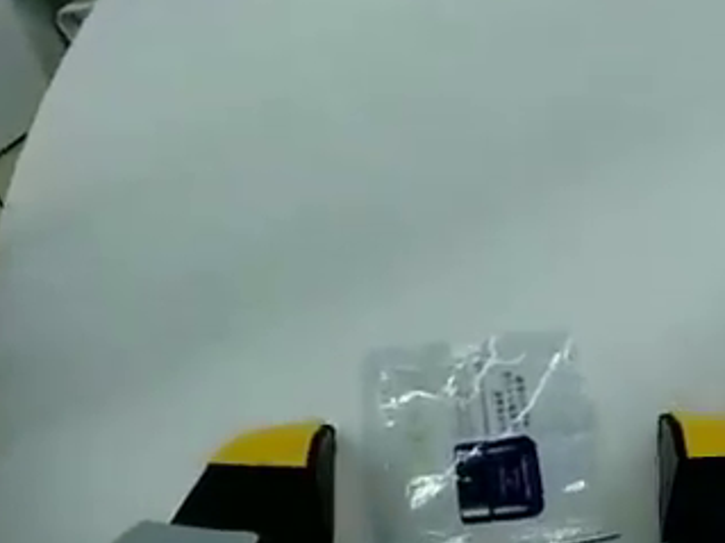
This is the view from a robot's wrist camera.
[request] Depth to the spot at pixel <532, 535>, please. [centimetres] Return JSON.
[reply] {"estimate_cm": 10.6}
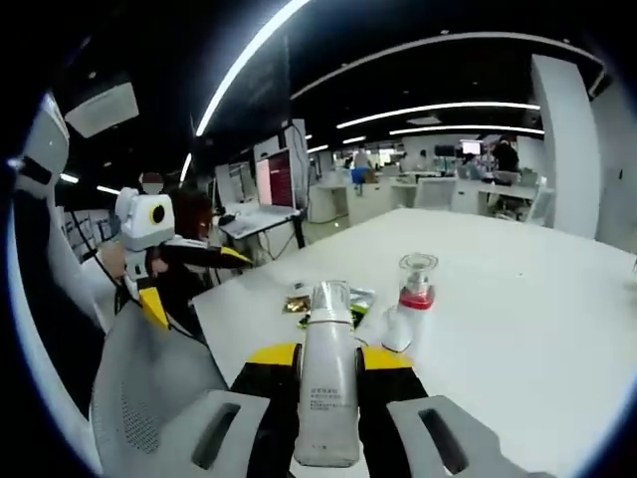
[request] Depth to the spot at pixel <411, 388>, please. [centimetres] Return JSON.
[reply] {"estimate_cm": 6.3}
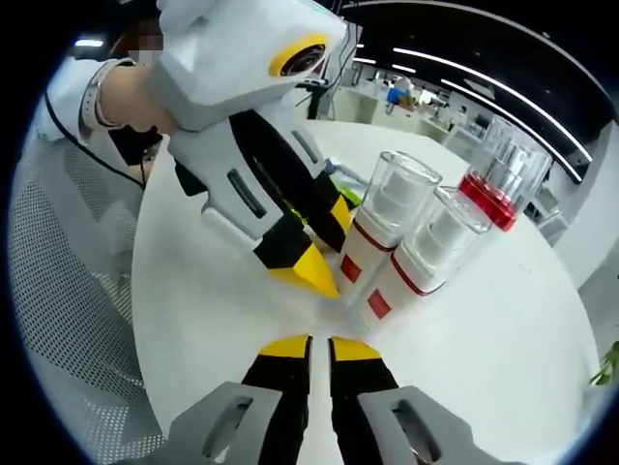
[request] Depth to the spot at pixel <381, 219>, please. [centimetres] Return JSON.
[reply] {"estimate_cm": 9.5}
